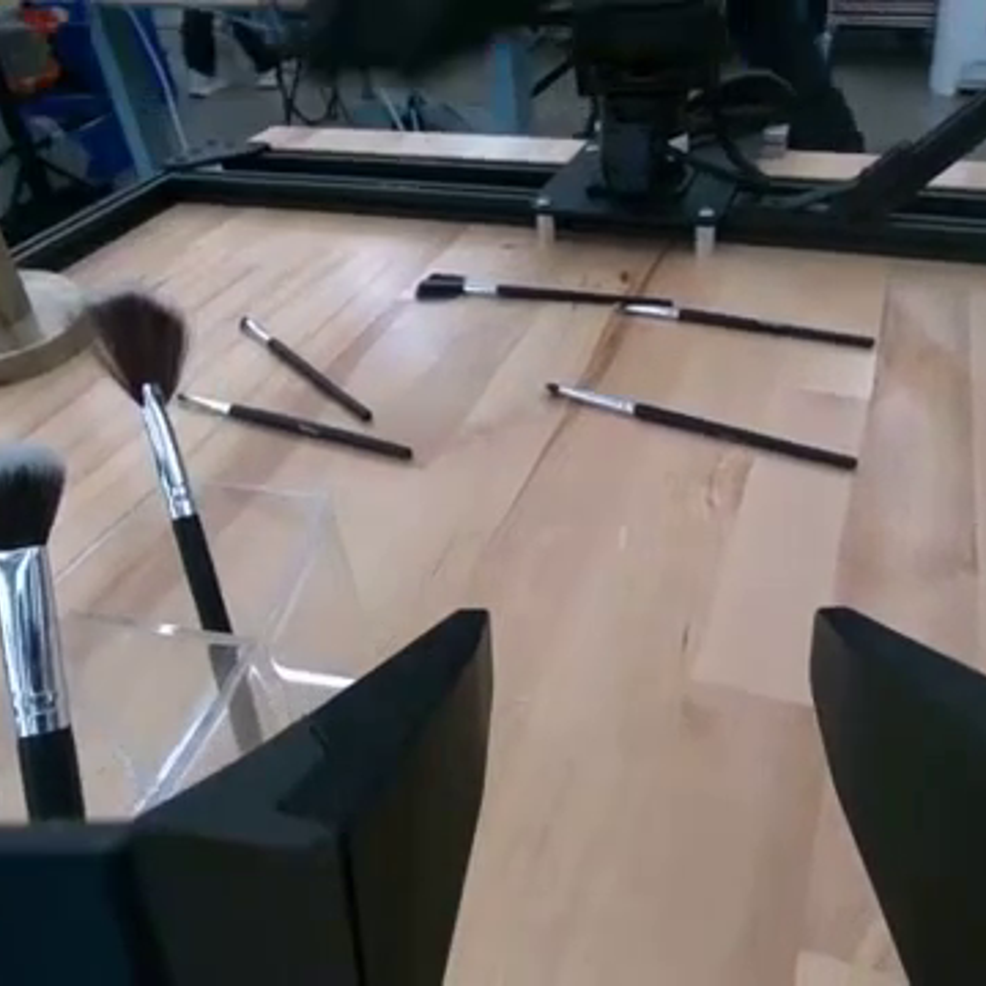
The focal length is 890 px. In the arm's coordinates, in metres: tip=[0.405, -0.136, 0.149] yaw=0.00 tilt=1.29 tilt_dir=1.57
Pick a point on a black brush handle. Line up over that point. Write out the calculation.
Black brush handle: at (45, 751)
Going straight down, the gripper lands: below the image
Offset right in the image ~ -0.140 m
Offset up in the image ~ 0.060 m
Image right, in the arm's axes = (cos(yaw), sin(yaw)) = (cos(0.00), sin(0.00)) = (1.000, 0.000)
Image up, in the arm's axes = (-sin(yaw), cos(yaw)) = (0.000, 1.000)
Move = offset right * image right + offset up * image up = -0.140 * (1.000, 0.000) + 0.060 * (0.000, 1.000) = (-0.140, 0.060) m
New position = tip + move = (0.405, -0.136) + (-0.140, 0.060) = (0.265, -0.076) m
Length of the move = sqrt((-0.140)**2 + 0.060**2) = 0.152 m
Lined up already (within 0.02 m)? 0.152 >= 0.02, so no
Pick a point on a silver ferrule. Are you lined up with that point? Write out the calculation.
Silver ferrule: at (20, 584)
Going straight down, the gripper lands: below the image
Offset right in the image ~ -0.146 m
Offset up in the image ~ 0.084 m
Image right, in the arm's axes = (cos(yaw), sin(yaw)) = (cos(0.00), sin(0.00)) = (1.000, 0.000)
Image up, in the arm's axes = (-sin(yaw), cos(yaw)) = (0.000, 1.000)
Move = offset right * image right + offset up * image up = -0.146 * (1.000, 0.000) + 0.084 * (0.000, 1.000) = (-0.146, 0.084) m
New position = tip + move = (0.405, -0.136) + (-0.146, 0.084) = (0.259, -0.052) m
Length of the move = sqrt((-0.146)**2 + 0.084**2) = 0.168 m
Lined up (within 0.02 m)? 0.168 >= 0.02, so no
